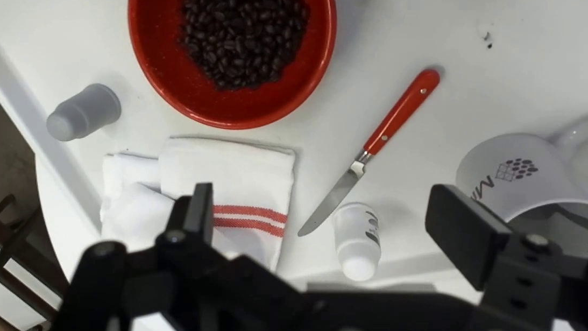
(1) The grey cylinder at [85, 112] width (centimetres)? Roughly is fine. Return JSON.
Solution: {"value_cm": 4}
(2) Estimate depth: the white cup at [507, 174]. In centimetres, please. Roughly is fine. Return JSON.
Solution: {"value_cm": 30}
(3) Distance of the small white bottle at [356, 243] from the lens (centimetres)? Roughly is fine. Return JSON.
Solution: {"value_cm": 36}
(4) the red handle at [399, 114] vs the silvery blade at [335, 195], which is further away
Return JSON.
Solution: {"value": "silvery blade"}
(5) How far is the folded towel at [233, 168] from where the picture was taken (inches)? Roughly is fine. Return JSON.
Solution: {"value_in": 16}
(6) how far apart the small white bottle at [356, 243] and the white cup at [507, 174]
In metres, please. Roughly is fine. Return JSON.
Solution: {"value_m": 0.13}
